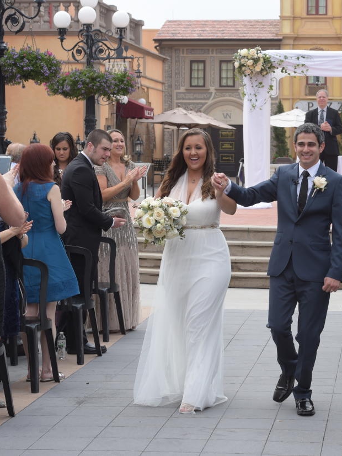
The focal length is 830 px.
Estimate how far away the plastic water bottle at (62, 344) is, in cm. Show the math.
Edge pixels: (61, 331), (62, 359)
Real size ~ 24.9 cm
Apparent size = sqrt((62 - 61)**2 + (359 - 331)**2) = 28 px
Depth = focal length * real size / apparent size = 830 * 24.9 / 28 = 738.1 cm
